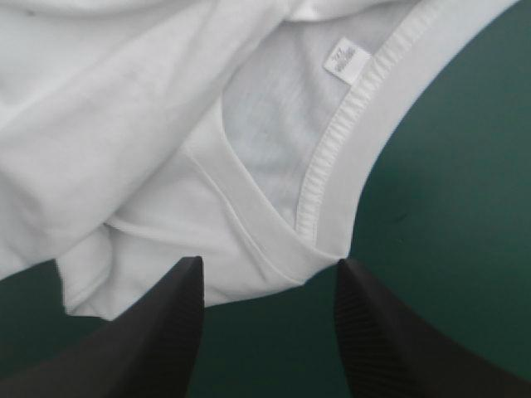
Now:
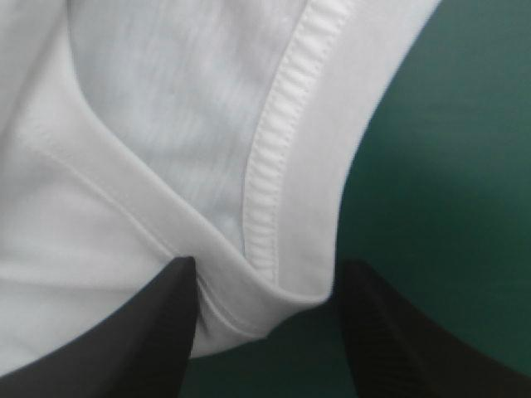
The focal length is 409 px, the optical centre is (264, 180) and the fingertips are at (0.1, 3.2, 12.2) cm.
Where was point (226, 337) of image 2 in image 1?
[279, 283]
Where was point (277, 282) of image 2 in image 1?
[314, 249]
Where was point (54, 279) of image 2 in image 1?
[170, 240]
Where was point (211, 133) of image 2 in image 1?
[285, 157]
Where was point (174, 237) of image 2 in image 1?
[251, 217]
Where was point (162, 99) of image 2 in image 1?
[259, 135]
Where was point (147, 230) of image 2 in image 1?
[235, 212]
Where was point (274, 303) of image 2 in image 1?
[311, 263]
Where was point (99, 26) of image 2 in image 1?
[232, 94]
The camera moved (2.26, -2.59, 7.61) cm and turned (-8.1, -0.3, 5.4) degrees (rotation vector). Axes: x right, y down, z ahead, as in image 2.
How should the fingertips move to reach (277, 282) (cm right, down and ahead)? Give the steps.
Same point in image 1: (314, 249)
Lens distortion: small
Corrected for the turn = (314, 249) rotated by (8.1, 0.3, -5.4) degrees = (319, 186)
Parallax in y = 186 − 282 = -96 px
Pixels from centre = 186 − 180 = 6 px
Depth = (focal length × move down − pixels from centre × move ahead) / parallax = (409 × (-2.59) − 6 × 7.61) / (-96) = (-1059.31 − 45.66) / (-96) = -1104.97 / (-96) = 11.5 cm
Right of the camera = (x − centre x) × depth / focal length = (277 − 264) × 11.5 / 409 = 0.4 cm
Down from the camera = (y − centre y) × depth / focal length = (282 − 180) × 11.5 / 409 = 2.9 cm
From the fingertips = (right, down, depth) − fingertips = (0.4, 2.9, 11.5) − (0.1, 3.2, 12.2) = (0.3, -0.3, -0.7) cm
Between the fingers? yes
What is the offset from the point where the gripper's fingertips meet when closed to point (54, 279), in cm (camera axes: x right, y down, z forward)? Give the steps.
Same point in image 1: (170, 240)
Lens distortion: small
Corrected for the turn = (170, 240) rotated by (8.1, 0.3, -5.4) degrees = (177, 190)
Parallax in x = 177 − 54 = 123 px
Pixels from centre = 177 − 264 = -87 px
Depth = (focal length × move right − pixels from centre × move ahead) / parallax = (409 × 2.26 − (-87) × 7.61) / 123 = (924.34 − (-662.07)) / 123 = 1586.41 / 123 = 12.9 cm
Right of the camera = (x − centre x) × depth / focal length = (54 − 264) × 12.9 / 409 = -6.6 cm
Down from the camera = (y − centre y) × depth / focal length = (279 − 180) × 12.9 / 409 = 3.1 cm
From the fingertips = (right, down, depth) − fingertips = (-6.6, 3.1, 12.9) − (0.1, 3.2, 12.2) = (-6.7, -0.1, 0.7) cm
Between the fingers? no
